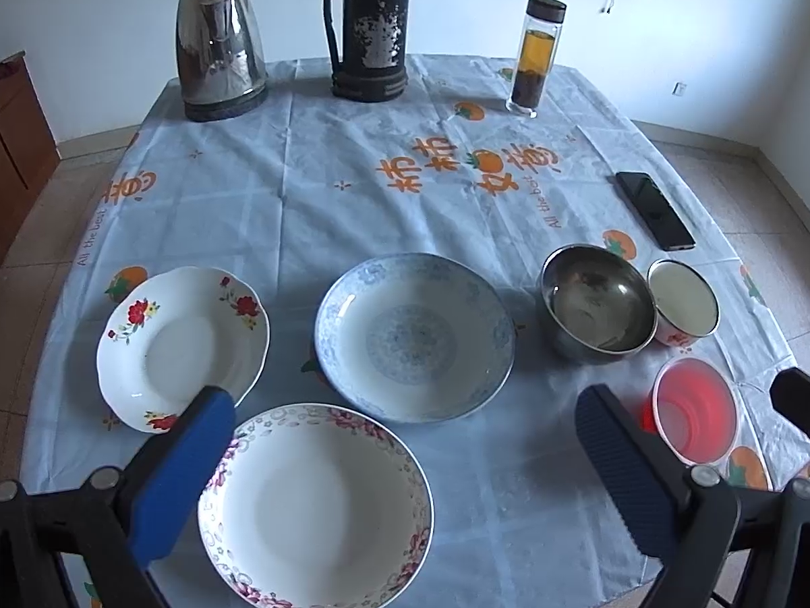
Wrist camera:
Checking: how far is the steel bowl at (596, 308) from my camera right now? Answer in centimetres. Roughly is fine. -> 39 cm.
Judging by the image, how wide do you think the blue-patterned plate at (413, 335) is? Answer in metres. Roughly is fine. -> 0.18 m.
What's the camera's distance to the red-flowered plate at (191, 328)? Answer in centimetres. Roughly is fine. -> 37 cm.
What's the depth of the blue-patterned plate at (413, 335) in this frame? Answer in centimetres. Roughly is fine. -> 38 cm.
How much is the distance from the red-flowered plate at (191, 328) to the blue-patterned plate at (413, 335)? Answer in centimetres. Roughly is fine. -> 22 cm.
